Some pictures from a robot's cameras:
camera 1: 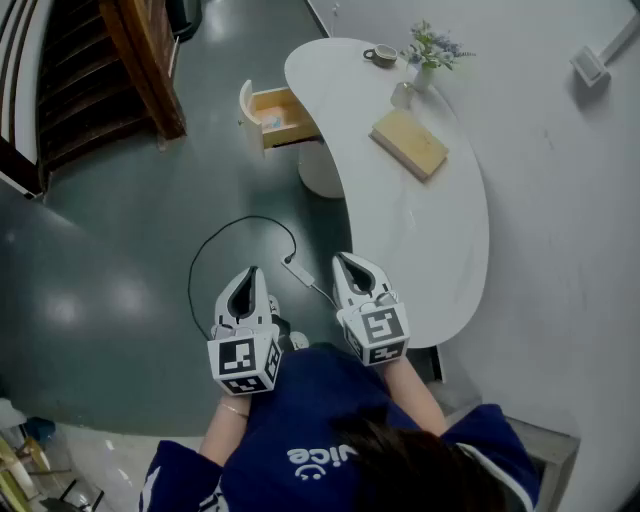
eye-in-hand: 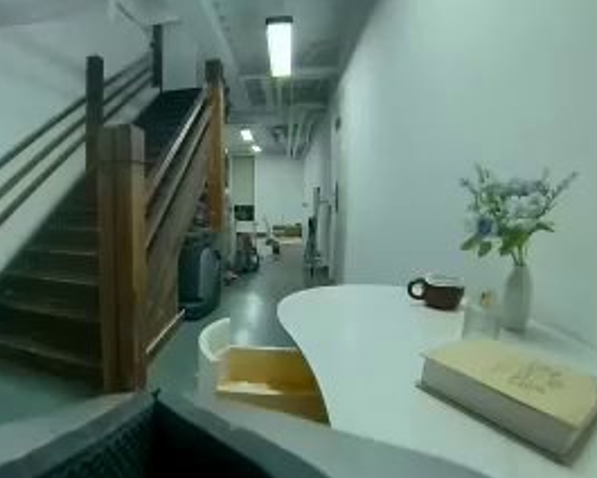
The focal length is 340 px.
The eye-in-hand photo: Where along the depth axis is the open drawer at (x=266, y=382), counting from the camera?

roughly 0.88 meters

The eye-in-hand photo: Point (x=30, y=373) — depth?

roughly 1.40 meters

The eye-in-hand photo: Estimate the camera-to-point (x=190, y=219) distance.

roughly 2.60 meters

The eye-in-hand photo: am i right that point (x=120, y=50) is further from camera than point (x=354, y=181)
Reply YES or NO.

YES

